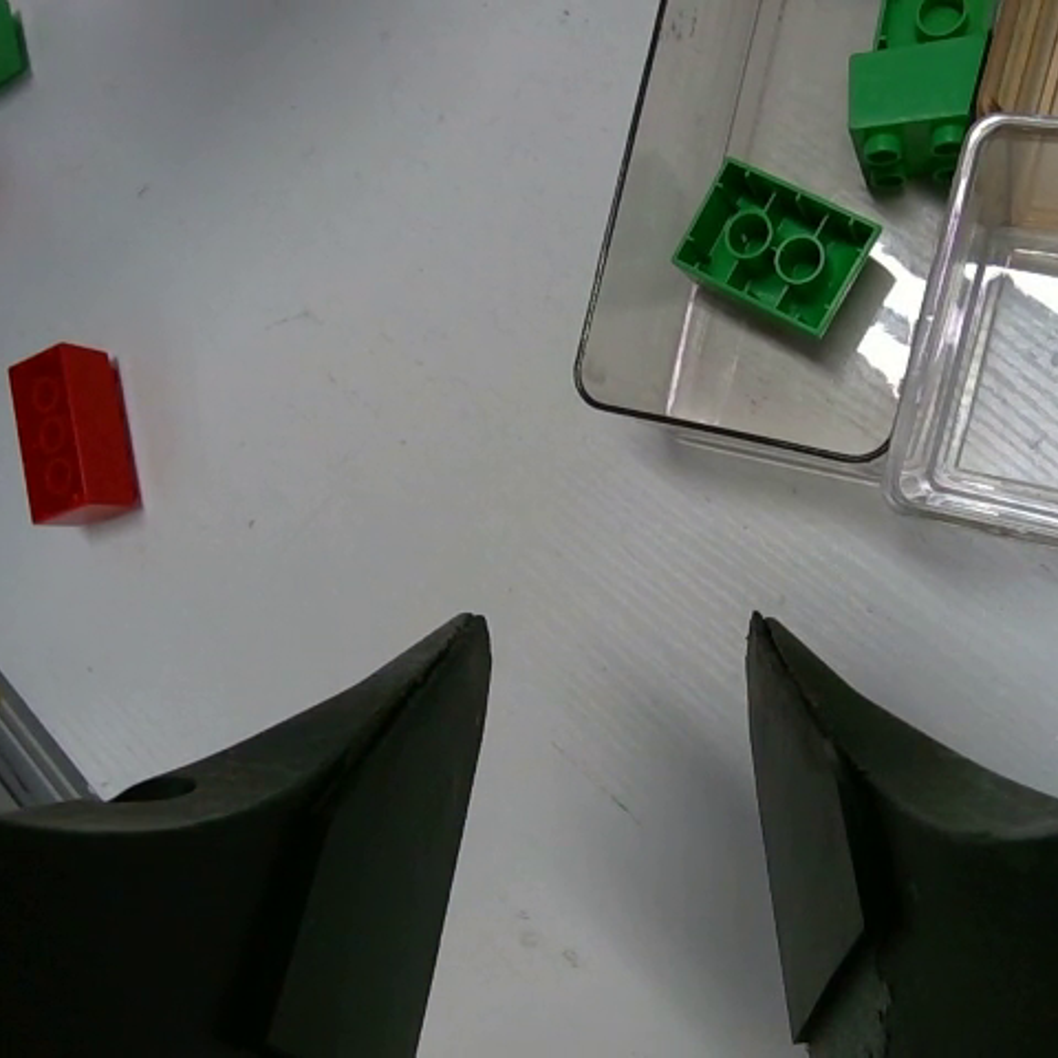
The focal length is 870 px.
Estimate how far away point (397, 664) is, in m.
0.118
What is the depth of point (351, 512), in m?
0.302
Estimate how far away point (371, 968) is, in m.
0.088
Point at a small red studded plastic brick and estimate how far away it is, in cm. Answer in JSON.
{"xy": [67, 395], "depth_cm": 32.1}
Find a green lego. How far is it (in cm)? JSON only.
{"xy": [768, 243], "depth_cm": 22.7}
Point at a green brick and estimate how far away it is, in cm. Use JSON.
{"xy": [913, 89], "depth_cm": 20.6}
